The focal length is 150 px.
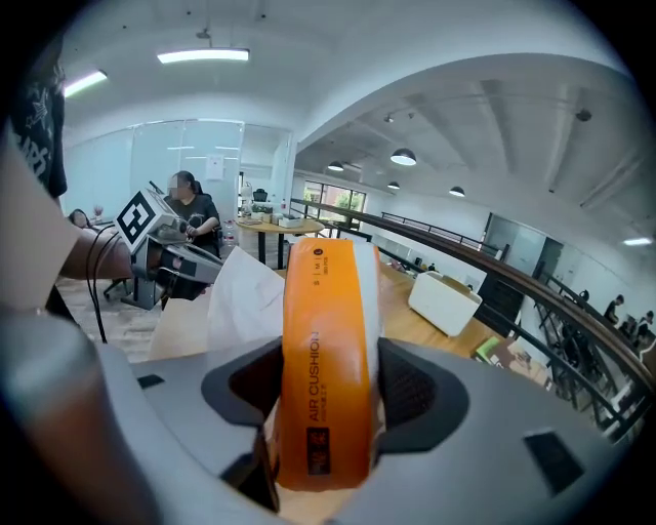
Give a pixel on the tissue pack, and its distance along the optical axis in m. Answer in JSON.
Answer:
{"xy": [322, 349], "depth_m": 0.073}

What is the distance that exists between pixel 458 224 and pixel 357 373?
588.1 centimetres

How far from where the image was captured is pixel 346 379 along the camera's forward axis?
0.07 meters

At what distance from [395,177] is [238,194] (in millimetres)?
5485

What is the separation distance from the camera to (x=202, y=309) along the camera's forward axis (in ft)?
1.15

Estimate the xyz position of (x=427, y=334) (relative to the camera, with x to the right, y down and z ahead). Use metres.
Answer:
(0.296, 0.218, 0.397)

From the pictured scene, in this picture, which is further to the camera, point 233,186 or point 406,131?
point 406,131

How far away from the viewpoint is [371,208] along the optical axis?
576.0 cm

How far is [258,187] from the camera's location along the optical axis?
9.586 ft

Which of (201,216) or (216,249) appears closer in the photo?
(201,216)

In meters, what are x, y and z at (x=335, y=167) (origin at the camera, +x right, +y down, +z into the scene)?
(0.199, -3.095, 4.587)

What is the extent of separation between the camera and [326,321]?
8.1 cm

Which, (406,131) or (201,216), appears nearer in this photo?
(201,216)

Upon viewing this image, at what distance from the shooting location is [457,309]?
365mm

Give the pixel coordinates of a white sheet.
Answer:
(241, 296)

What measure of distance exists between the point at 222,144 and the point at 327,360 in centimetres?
353.6

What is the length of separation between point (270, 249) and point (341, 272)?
316.6cm

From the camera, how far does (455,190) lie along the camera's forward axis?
3780 mm

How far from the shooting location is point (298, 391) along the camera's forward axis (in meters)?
0.07
